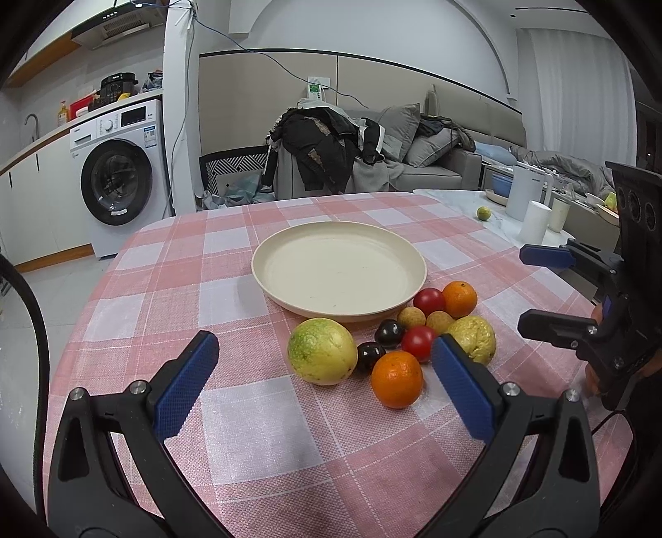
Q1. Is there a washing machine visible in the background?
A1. Yes, on the left side.

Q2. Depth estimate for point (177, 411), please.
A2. 2.6 inches from the camera.

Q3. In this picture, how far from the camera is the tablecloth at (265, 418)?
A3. About 5.8 inches.

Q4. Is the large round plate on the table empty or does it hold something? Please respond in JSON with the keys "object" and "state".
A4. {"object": "large round plate", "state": "empty"}

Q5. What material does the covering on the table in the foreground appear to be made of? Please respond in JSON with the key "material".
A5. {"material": "fabric"}

